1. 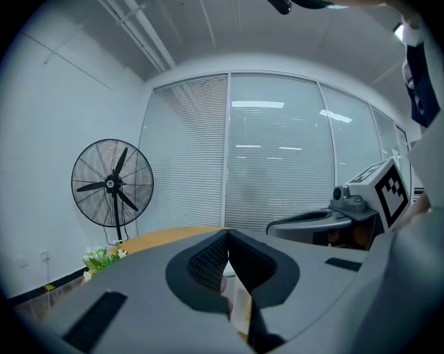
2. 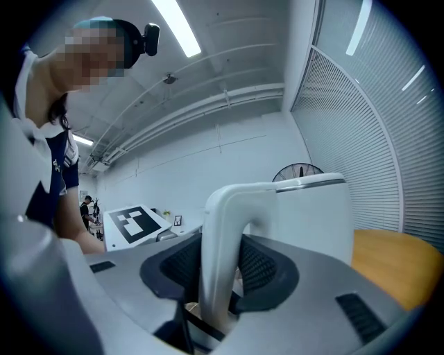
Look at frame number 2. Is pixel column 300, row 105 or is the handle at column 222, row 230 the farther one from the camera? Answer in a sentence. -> In terms of distance to the camera, between pixel column 300, row 105 and the handle at column 222, row 230 the larger belongs to pixel column 300, row 105.
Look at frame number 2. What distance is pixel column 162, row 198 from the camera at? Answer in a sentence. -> The camera sees pixel column 162, row 198 at a depth of 79.5 inches.
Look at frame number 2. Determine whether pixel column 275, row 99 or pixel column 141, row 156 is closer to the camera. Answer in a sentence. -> In the comparison between pixel column 275, row 99 and pixel column 141, row 156, the closer to the camera is pixel column 275, row 99.
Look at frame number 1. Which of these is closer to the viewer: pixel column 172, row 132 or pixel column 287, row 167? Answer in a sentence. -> Of the two, pixel column 172, row 132 and pixel column 287, row 167, the one nearest the camera is pixel column 287, row 167.
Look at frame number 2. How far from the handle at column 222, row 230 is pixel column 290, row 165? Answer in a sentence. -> The distance separating pixel column 290, row 165 and the handle at column 222, row 230 is roughly 53.7 inches.
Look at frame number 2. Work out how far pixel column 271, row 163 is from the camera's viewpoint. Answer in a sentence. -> Relative to the camera, pixel column 271, row 163 sits at a depth of 62.9 inches.
